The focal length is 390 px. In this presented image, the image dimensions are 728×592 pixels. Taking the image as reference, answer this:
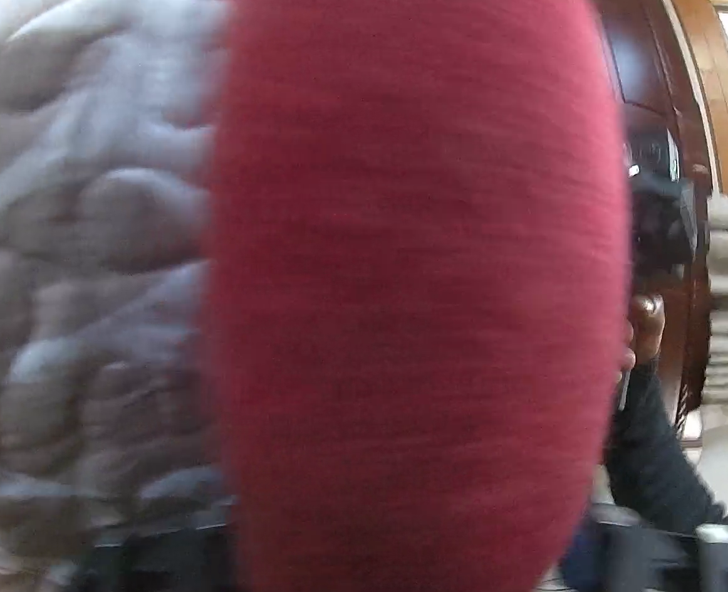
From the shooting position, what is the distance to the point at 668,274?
7.90 inches

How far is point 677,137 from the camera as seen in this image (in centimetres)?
74.3

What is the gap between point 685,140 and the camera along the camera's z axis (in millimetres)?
731

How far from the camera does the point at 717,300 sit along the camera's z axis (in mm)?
687

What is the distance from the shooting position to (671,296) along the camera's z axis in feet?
2.550

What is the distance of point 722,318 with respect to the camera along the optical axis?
665 millimetres

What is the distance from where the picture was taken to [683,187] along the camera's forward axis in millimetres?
148

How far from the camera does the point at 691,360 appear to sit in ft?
2.412
